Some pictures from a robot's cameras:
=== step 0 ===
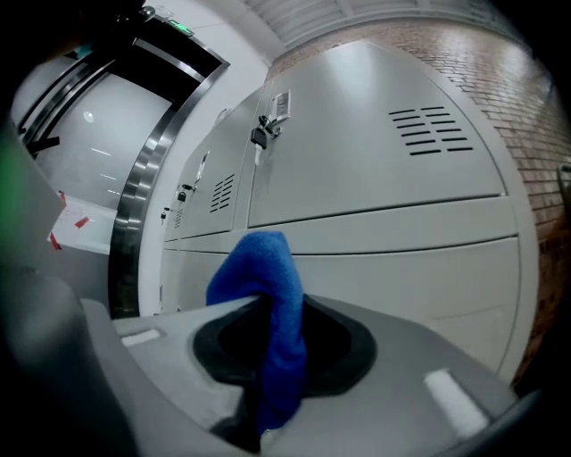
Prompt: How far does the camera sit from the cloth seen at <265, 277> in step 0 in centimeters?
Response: 9.3 cm

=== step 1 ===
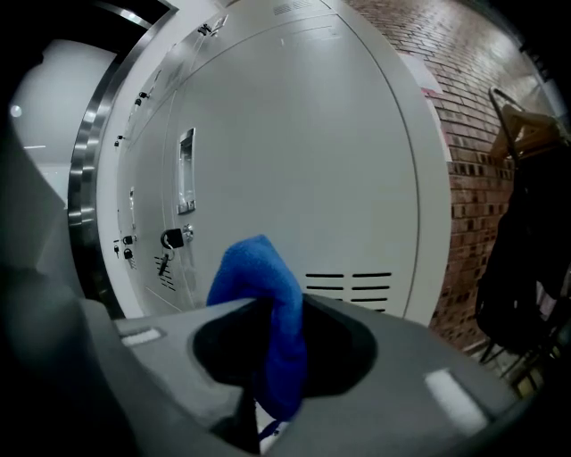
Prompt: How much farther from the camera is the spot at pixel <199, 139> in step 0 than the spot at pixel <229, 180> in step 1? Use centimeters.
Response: 54.7 cm

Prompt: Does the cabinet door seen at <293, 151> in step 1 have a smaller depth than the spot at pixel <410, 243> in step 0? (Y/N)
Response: N

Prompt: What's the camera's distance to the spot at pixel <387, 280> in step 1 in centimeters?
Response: 8.4 cm

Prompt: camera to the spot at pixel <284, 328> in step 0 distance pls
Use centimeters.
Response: 8.2 cm

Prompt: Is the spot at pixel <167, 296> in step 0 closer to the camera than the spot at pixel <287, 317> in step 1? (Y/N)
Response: N

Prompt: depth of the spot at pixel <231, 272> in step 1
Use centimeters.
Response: 9.7 cm

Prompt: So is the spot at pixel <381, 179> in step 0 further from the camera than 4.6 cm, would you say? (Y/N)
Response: Y

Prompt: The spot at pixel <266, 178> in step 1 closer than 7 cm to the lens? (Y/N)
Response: N

